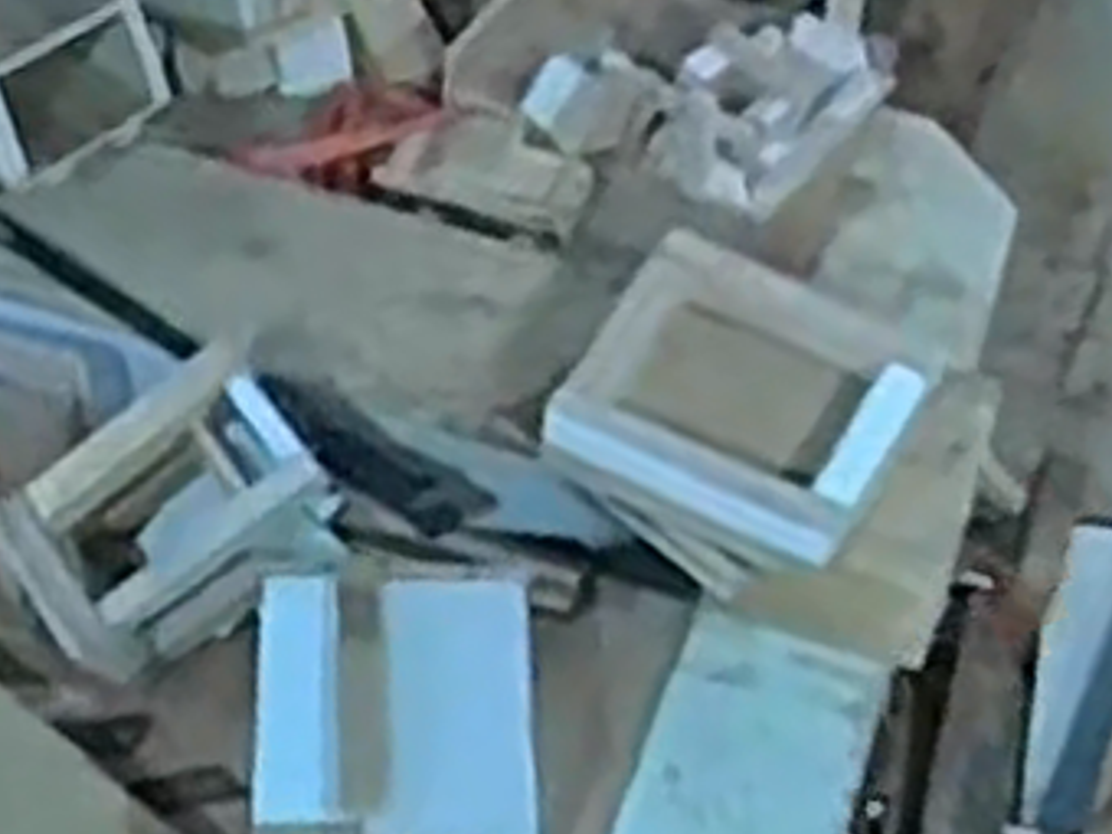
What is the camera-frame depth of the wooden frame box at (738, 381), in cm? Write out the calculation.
Opposite edges: (597, 331), (881, 487)
True size across the view ≈ 13.5 cm
Apparent size = √((881 − 597)² + (487 − 331)²) = 324 px
Focal length ≈ 2200 px
Distance from the camera = focal length × true size ÷ apparent size = 2200 × 13.5 ÷ 324 = 91.7 cm
